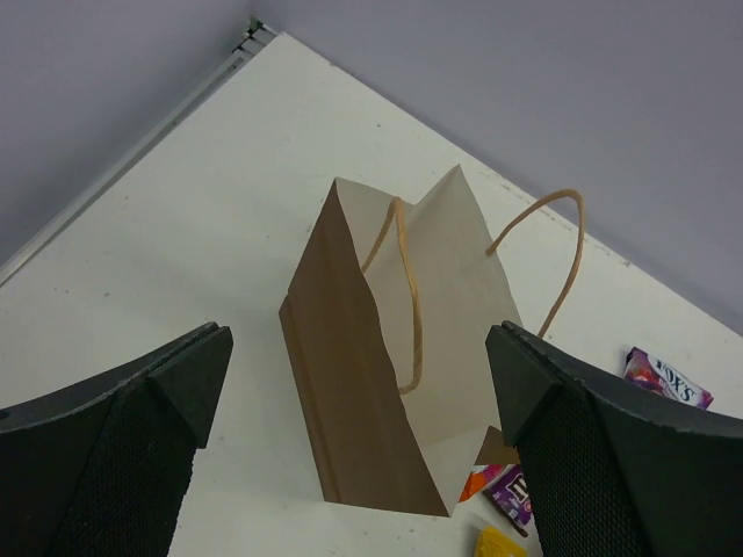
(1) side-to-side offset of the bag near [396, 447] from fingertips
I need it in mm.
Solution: Lining my fingers up with the bag near [396, 447] takes a sideways move of 19 mm to the right.
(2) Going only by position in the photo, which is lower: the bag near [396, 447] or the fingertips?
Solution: The bag near [396, 447] is lower in the photo.
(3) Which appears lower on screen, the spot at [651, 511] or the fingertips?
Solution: The spot at [651, 511] is lower in the picture.
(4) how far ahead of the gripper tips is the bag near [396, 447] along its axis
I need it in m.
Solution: For the fingertips to be even with the bag near [396, 447], the arm must advance 0.026 m.
